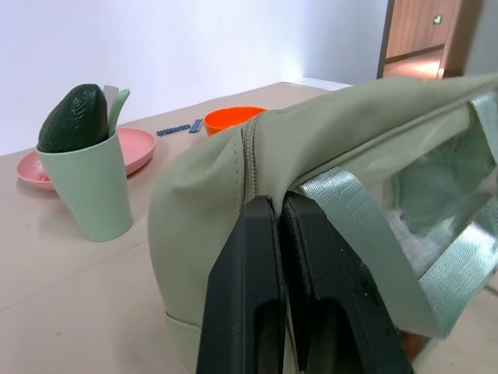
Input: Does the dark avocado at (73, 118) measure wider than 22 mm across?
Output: yep
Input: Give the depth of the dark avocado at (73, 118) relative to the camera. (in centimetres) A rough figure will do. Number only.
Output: 26
